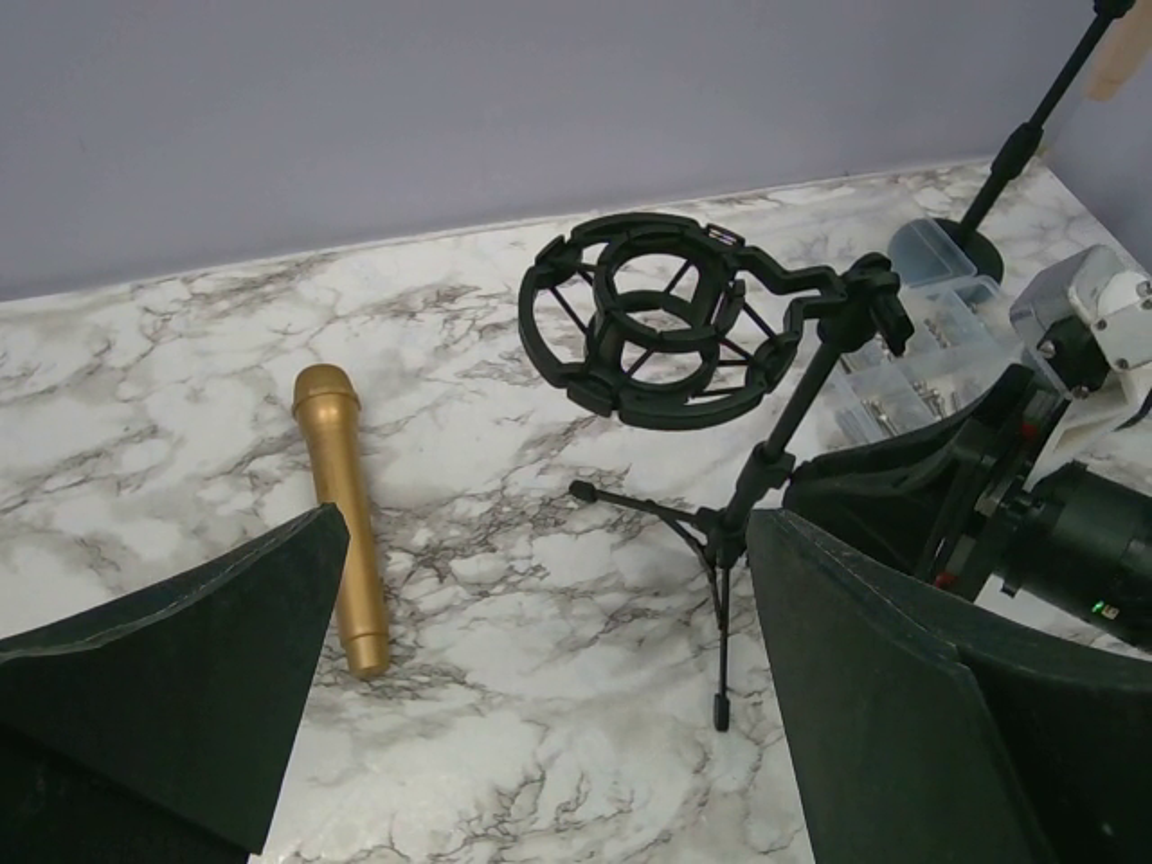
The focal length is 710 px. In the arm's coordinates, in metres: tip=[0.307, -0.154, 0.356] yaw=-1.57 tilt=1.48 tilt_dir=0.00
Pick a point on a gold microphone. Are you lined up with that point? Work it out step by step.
Gold microphone: at (326, 405)
Going straight down, the gripper lands at: (527, 785)
Error right in the picture ~ -0.158 m
Error up in the picture ~ 0.243 m
Picture right, in the arm's axes = (cos(yaw), sin(yaw)) = (cos(-1.57), sin(-1.57)) = (0.001, -1.000)
Picture up, in the arm's axes = (-sin(yaw), cos(yaw)) = (1.000, 0.001)
Move = error right * picture right + error up * picture up = -0.158 * (0.001, -1.000) + 0.243 * (1.000, 0.001) = (0.243, 0.158) m
Goal = tip + move = (0.307, -0.154) + (0.243, 0.158) = (0.550, 0.004) m
Distance to move = sqrt(0.243**2 + 0.158**2) = 0.290 m
Lined up (within 0.02 m)? 0.290 >= 0.02, so no
